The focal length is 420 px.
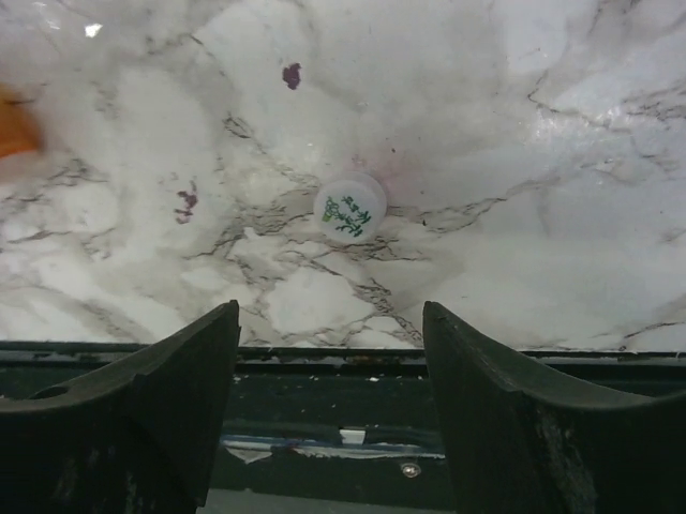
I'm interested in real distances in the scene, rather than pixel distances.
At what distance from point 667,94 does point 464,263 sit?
0.095 m

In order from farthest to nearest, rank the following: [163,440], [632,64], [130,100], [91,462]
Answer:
[130,100], [632,64], [163,440], [91,462]

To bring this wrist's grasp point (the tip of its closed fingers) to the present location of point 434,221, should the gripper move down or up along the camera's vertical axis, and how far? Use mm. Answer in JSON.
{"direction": "up", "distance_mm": 36}

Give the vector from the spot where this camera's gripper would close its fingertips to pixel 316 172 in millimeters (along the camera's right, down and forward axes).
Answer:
(-7, -57, 34)

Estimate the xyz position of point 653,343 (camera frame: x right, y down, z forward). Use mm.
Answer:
(142, 39, 192)

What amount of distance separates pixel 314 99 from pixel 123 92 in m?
0.086

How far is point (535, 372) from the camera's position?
0.083m

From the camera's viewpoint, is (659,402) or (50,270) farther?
(50,270)

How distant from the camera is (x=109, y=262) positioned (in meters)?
0.236

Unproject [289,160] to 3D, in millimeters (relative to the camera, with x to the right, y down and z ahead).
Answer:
(-24, -43, 182)

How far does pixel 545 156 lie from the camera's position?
6.33 inches

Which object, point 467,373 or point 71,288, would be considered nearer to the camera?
point 467,373

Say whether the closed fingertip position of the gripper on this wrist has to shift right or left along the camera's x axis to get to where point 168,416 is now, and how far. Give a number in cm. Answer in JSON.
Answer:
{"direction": "left", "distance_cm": 3.2}

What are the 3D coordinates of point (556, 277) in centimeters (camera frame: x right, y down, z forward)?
(9.3, 0.8, 18.5)

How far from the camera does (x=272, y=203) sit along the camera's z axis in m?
0.195

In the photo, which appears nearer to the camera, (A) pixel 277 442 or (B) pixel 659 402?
(B) pixel 659 402

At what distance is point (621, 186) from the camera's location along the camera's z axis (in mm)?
160

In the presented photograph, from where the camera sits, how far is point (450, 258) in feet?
0.626

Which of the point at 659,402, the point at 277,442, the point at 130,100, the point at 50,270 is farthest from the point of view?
the point at 277,442

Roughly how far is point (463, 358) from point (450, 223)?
9.8 cm

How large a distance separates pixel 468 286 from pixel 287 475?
0.206m

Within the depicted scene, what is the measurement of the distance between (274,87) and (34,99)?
118mm

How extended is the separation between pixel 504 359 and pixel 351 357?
0.154 meters

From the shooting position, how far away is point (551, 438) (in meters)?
0.053

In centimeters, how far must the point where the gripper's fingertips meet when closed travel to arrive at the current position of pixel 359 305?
6.8

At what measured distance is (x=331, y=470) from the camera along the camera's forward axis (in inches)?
11.40

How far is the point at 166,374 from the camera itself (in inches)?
3.46
